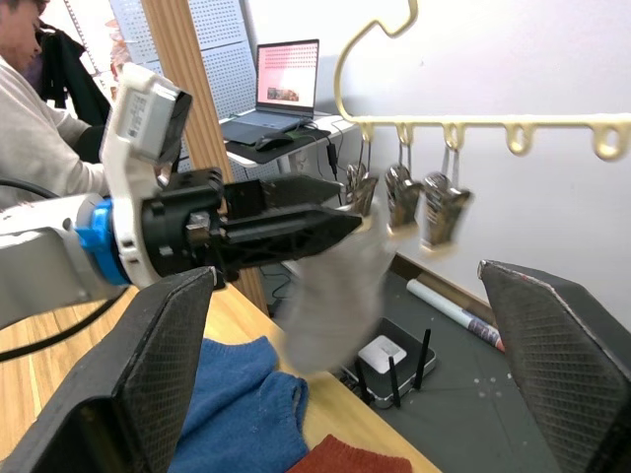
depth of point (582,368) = 6.7 centimeters.
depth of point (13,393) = 41.7 centimeters.
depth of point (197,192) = 19.4 centimeters.
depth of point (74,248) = 20.0 centimeters.
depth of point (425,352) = 100.1 centimeters.
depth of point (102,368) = 6.1 centimeters.
